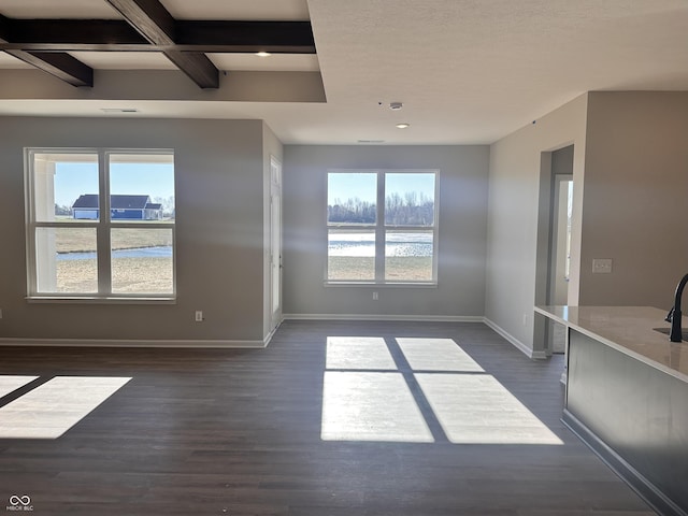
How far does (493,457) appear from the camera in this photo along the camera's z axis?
2.70 m

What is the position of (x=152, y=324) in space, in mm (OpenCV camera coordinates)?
(-2211, 762, 5039)

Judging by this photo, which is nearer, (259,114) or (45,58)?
(45,58)

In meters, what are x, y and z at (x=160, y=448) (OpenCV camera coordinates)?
(-1.16, 1.21, 2.77)

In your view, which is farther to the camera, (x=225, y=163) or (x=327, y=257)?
(x=327, y=257)

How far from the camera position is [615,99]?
11.9 ft

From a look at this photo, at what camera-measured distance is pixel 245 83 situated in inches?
161

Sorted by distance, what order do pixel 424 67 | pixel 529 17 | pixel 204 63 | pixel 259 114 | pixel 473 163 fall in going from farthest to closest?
1. pixel 473 163
2. pixel 259 114
3. pixel 204 63
4. pixel 424 67
5. pixel 529 17

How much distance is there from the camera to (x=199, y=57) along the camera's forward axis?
138 inches

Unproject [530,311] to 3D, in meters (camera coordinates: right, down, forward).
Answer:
(2.07, 0.59, 4.84)

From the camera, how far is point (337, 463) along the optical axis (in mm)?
2611

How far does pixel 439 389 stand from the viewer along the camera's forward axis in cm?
377

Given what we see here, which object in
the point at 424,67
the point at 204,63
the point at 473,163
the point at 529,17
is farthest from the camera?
the point at 473,163

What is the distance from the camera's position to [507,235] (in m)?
5.61

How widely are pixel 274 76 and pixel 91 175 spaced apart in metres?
2.57

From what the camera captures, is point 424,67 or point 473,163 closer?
point 424,67

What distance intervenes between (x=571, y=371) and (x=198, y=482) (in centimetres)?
259

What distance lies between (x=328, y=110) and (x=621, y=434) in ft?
11.7

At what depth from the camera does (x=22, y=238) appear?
4992 millimetres

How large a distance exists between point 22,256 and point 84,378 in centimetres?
201

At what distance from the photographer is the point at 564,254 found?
6.58 metres

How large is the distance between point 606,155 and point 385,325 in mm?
3526

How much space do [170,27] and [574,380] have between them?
3714 millimetres
